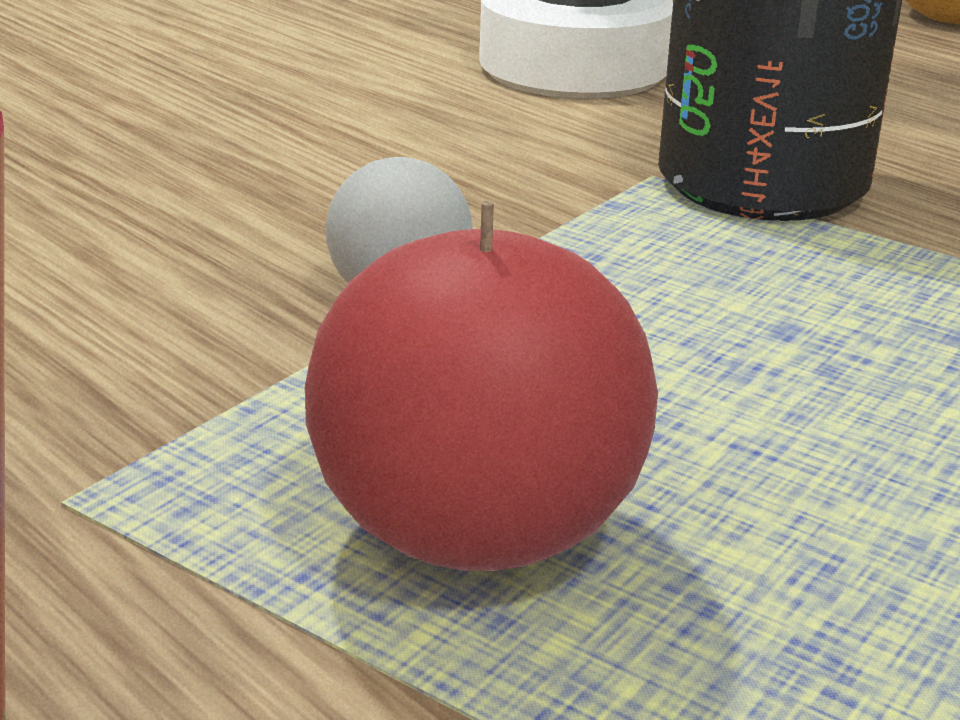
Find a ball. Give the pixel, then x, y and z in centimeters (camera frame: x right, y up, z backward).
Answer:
(390, 211), at (-2.5, 4.1, -40.4)

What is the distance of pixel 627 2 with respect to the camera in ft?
2.02

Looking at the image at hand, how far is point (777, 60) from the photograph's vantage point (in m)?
0.47

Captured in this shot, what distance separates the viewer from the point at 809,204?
0.49 meters

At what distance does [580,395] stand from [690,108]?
0.23 metres

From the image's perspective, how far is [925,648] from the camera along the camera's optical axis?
0.977 feet

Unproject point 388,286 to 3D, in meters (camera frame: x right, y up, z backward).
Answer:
(-0.018, 0.015, -0.292)

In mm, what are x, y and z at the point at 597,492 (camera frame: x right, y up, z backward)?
(23, -26, -290)

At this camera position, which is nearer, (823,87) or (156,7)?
(823,87)

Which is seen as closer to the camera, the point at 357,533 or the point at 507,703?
the point at 507,703

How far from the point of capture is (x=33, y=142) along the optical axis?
0.55 metres

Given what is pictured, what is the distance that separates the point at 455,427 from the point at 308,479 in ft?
0.26

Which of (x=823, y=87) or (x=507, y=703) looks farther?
(x=823, y=87)

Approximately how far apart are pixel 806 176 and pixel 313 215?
0.17 metres

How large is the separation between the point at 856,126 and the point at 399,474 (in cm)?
26.3

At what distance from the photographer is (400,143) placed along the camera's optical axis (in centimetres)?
55.6

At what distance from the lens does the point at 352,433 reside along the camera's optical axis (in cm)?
28.7

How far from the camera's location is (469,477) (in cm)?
27.9
